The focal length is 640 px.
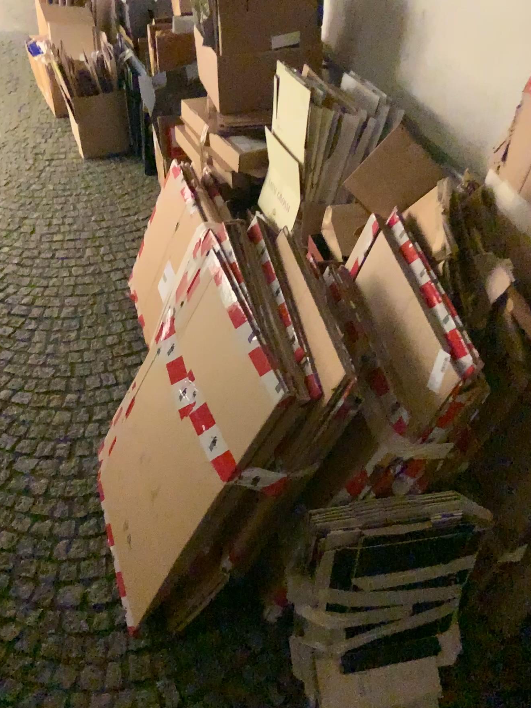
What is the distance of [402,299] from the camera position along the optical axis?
4.59 feet

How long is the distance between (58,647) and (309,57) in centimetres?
200

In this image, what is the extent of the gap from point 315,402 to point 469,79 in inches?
41.9

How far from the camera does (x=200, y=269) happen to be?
1.60 metres

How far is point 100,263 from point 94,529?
1.36 metres

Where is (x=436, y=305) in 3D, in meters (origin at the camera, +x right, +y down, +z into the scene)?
(0.35, -0.10, 1.32)

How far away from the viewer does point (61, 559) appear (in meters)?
1.81

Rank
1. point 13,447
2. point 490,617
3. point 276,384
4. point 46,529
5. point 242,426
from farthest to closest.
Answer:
point 13,447
point 46,529
point 490,617
point 242,426
point 276,384

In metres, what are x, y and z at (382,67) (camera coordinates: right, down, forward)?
(0.40, -0.98, 2.17)

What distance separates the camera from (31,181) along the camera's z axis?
338 cm

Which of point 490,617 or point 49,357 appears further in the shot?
point 49,357

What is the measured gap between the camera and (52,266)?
2.82 m

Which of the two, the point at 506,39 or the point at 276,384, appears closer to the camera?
the point at 276,384

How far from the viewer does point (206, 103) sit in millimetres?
2476

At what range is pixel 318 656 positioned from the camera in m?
1.54

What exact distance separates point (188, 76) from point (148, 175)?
83 centimetres

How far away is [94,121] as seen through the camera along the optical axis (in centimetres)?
349

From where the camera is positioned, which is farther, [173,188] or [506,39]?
[173,188]

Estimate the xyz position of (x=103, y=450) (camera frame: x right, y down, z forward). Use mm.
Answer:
(-483, 290, 1916)

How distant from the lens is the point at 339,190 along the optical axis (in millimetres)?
1939

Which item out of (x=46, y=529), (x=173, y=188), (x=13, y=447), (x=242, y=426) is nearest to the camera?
(x=242, y=426)

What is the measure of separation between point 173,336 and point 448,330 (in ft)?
2.32

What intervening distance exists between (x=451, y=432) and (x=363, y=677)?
663 millimetres
